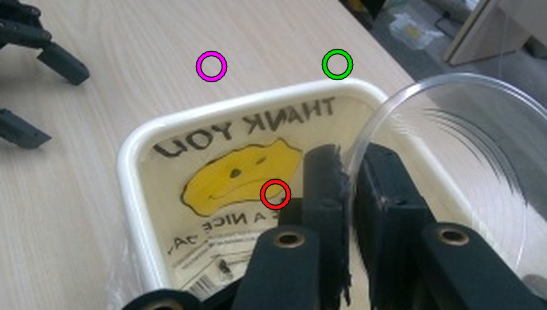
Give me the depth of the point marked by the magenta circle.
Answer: About 0.437 m.
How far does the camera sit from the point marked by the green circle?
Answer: About 0.488 m.
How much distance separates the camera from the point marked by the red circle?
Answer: About 0.297 m.
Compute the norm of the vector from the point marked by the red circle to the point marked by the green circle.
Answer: About 0.253 m.
